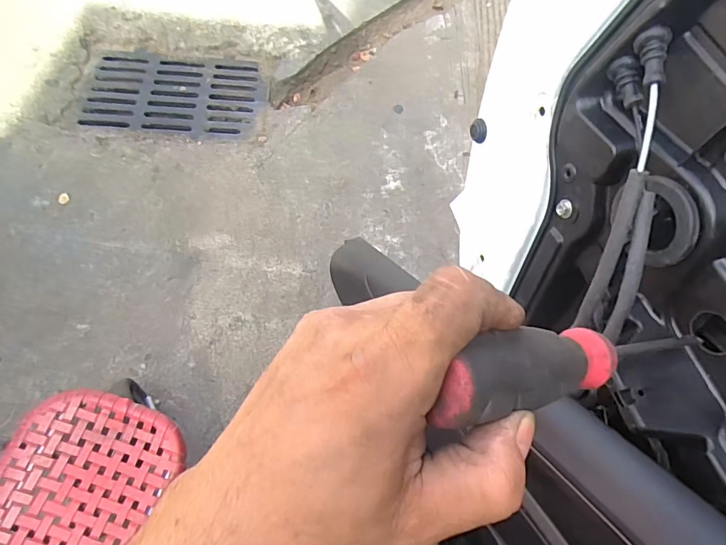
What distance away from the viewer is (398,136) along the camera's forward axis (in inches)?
56.03

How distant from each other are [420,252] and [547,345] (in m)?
1.066

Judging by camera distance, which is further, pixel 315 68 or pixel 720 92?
pixel 315 68

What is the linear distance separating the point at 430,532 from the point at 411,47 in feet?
5.880

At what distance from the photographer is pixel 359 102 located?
4.869 feet

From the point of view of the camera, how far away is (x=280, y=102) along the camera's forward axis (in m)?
1.573

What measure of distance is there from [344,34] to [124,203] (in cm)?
103.9

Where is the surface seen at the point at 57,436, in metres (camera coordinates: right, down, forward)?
(-0.441, 0.237, 0.635)

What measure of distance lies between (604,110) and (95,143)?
4.825 ft

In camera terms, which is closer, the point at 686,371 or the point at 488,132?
the point at 686,371

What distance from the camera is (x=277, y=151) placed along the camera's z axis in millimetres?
1388

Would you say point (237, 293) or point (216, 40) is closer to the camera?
point (237, 293)

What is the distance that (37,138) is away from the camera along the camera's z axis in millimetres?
1355

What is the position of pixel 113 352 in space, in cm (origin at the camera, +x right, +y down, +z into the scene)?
(-57.7, 18.4, 101.6)

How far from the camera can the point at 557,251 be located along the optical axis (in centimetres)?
41.1

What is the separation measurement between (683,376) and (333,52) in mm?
1671

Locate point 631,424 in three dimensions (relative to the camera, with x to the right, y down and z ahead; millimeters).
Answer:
(193, 109, 315)

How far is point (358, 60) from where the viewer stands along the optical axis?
1.746m

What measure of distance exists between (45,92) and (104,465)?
137.6 centimetres

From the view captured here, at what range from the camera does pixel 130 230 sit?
3.904ft

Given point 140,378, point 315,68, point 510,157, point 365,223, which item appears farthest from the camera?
point 315,68

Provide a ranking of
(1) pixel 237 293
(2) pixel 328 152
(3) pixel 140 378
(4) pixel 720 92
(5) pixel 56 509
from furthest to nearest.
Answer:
(2) pixel 328 152, (1) pixel 237 293, (3) pixel 140 378, (5) pixel 56 509, (4) pixel 720 92

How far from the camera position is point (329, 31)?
5.486ft
